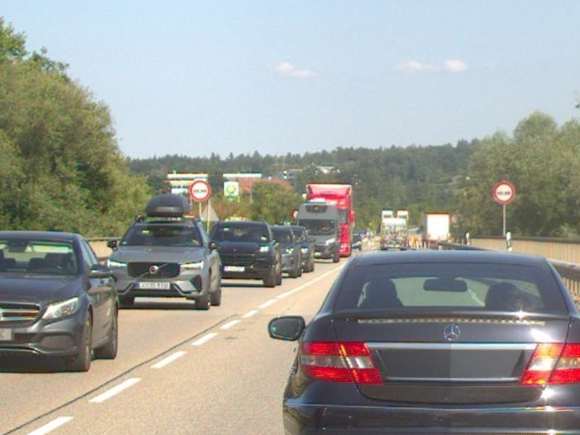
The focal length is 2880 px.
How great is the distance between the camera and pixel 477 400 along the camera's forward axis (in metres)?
13.6

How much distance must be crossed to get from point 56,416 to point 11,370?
656 centimetres

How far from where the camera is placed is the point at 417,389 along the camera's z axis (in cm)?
1363

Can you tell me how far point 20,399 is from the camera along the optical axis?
24.4 m

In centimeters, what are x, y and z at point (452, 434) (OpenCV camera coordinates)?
(76, 102, 1359)

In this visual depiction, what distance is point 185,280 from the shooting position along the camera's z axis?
5192 centimetres

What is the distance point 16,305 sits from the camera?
2946cm

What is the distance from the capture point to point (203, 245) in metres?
52.3

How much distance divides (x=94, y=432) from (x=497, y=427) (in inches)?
280

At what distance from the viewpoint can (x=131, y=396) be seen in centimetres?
2464

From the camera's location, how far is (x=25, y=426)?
21.2 meters

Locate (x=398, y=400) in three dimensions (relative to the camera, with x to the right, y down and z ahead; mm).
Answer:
(512, 861, 13631)

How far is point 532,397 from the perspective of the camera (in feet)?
45.2

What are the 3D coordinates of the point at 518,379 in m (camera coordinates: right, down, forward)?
(1.09, 0.77, 13.69)
